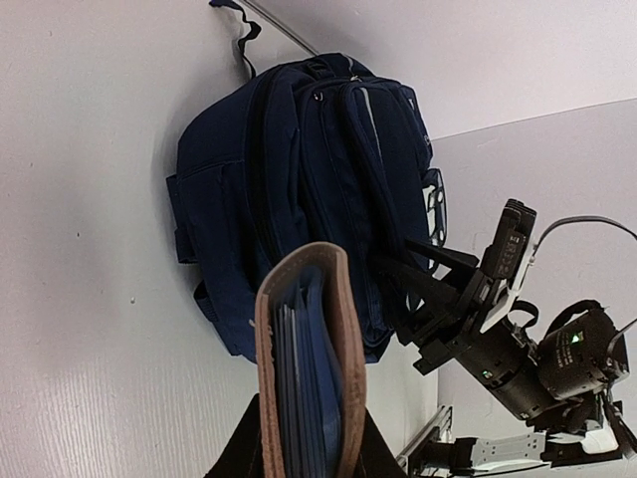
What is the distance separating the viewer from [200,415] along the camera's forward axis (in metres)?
0.253

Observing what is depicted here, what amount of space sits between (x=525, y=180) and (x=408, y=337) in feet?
2.342

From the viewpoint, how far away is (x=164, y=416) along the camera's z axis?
0.226 metres

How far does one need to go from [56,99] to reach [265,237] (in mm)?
191

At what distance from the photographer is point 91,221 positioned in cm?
20.8

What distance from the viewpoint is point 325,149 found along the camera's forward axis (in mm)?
252

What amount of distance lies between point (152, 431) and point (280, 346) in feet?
0.725

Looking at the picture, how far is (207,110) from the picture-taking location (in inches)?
10.59

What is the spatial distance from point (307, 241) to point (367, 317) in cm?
8.9

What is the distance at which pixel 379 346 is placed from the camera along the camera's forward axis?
1.041 ft

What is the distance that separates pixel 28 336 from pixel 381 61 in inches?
25.51

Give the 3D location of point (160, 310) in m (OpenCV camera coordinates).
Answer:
(-0.118, 0.061, 0.245)

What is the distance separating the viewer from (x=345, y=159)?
259 mm

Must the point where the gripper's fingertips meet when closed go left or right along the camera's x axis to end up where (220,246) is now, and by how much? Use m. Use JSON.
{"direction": "left", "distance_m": 0.062}

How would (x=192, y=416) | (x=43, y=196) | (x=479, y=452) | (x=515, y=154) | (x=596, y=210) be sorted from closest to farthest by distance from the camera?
(x=43, y=196) → (x=192, y=416) → (x=479, y=452) → (x=596, y=210) → (x=515, y=154)

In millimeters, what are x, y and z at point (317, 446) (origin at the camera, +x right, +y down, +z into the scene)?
(2, 47, 65)

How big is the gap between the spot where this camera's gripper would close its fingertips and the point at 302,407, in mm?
27

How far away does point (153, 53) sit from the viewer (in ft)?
0.861

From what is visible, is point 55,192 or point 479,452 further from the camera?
point 479,452

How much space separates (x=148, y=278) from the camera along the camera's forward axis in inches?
9.49

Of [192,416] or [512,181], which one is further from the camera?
[512,181]

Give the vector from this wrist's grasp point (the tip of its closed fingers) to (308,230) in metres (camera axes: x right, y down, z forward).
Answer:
(-0.002, -0.053, 0.150)

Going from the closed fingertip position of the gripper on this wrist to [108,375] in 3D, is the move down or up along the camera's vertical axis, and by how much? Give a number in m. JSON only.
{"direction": "down", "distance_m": 0.050}

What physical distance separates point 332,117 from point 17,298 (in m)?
0.264

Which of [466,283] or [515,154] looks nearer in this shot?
[466,283]

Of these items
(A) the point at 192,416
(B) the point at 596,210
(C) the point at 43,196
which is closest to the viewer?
(C) the point at 43,196

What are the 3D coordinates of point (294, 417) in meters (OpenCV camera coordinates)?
(-0.004, 0.042, 0.069)
